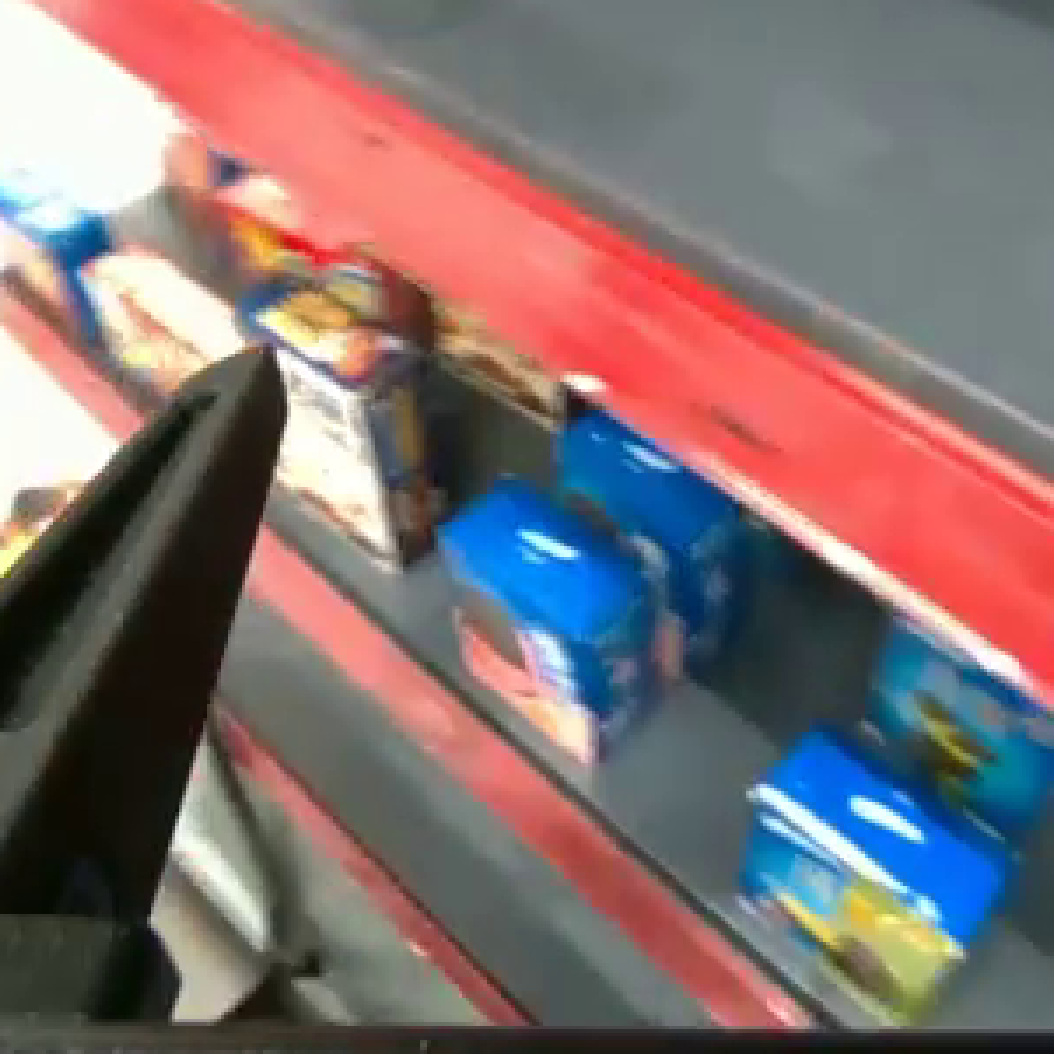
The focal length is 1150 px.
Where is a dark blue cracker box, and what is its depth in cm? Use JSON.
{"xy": [877, 873], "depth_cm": 44.3}
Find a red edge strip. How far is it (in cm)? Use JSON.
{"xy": [481, 758], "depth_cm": 63.6}
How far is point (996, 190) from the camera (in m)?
0.28
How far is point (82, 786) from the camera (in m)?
0.08
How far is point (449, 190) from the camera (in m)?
0.30
